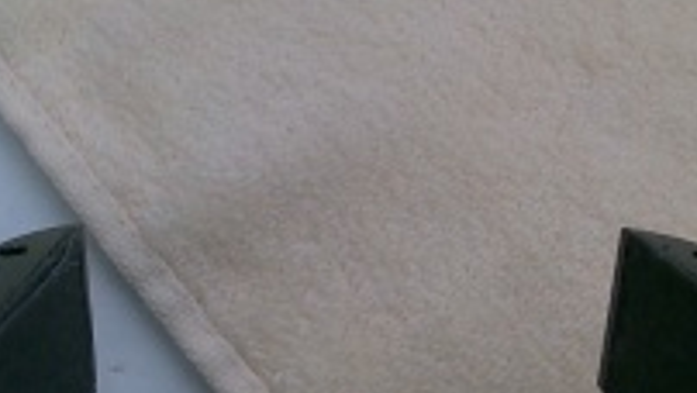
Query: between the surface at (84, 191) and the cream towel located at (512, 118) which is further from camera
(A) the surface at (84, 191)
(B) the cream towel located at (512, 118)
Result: B
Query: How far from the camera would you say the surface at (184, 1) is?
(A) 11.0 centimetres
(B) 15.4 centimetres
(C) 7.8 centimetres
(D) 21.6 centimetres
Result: B
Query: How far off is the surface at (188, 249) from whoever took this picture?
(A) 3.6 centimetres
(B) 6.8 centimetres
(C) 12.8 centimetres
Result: C
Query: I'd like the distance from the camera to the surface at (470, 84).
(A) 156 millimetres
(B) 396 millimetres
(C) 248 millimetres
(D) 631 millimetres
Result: A
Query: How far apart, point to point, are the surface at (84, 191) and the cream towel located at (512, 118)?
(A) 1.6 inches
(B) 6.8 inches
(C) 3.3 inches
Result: C
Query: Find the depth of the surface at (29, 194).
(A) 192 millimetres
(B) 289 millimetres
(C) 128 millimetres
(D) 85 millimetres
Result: C
